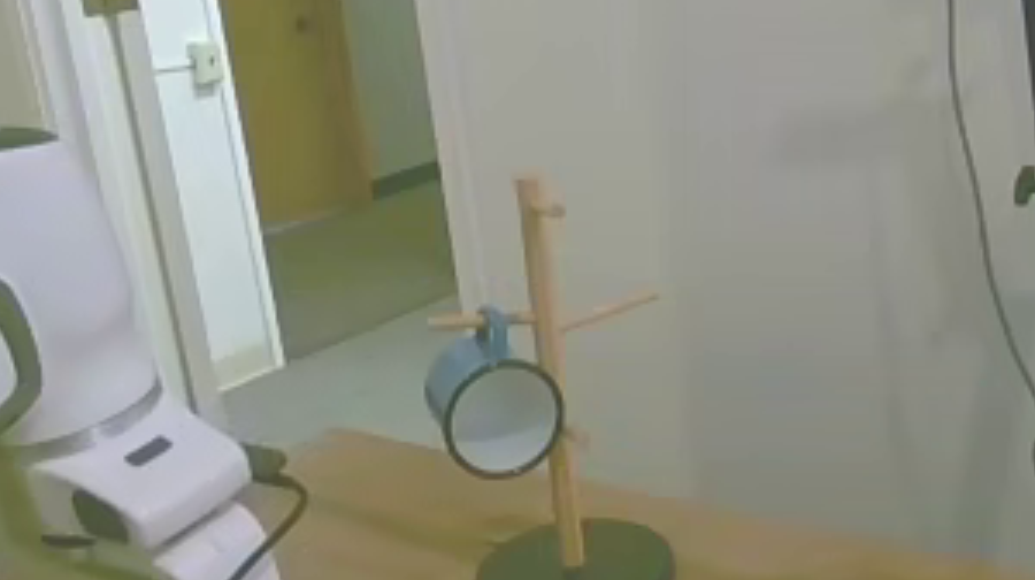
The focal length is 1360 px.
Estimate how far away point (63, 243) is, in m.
0.579
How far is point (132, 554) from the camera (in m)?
0.597
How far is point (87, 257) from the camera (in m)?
0.589
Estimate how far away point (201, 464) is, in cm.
60.1
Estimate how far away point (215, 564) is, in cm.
59.2
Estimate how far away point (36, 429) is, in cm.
59.1
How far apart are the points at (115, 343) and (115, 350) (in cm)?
0.3
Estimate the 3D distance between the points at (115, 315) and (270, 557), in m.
0.129
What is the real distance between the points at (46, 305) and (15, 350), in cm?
3.0
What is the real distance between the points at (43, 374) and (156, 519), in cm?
7.7
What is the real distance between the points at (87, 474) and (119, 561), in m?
0.061
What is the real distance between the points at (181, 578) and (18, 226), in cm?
16.4
